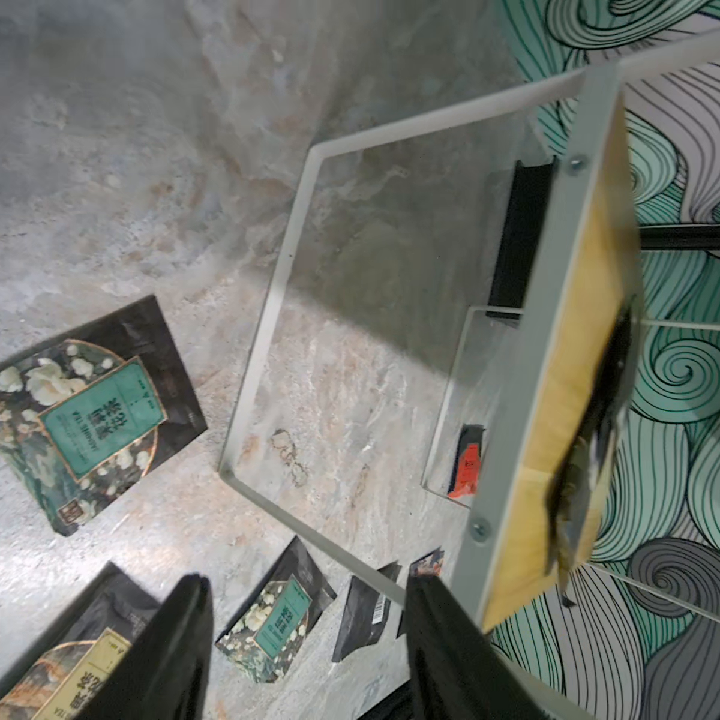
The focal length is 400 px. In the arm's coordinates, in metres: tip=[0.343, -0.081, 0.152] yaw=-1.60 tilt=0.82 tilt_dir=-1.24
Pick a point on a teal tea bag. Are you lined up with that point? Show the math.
Teal tea bag: at (80, 415)
Going straight down, the gripper lands at: (100, 434)
Gap right in the picture ≈ -0.008 m
Gap up in the picture ≈ 0.011 m
Picture right, in the arm's axes = (cos(yaw), sin(yaw)) = (cos(-1.60), sin(-1.60)) = (-0.029, -1.000)
Picture up, in the arm's axes = (-sin(yaw), cos(yaw)) = (1.000, -0.029)
Move = gap right · picture right + gap up · picture up = -0.008 · (-0.029, -1.000) + 0.011 · (1.000, -0.029) = (0.011, 0.008) m
Target = tip + move = (0.343, -0.081) + (0.011, 0.008) = (0.354, -0.073) m
Length of the move = √(0.011² + 0.008²) = 0.014 m
Lined up (within 0.02 m)? 0.014 < 0.02, so yes
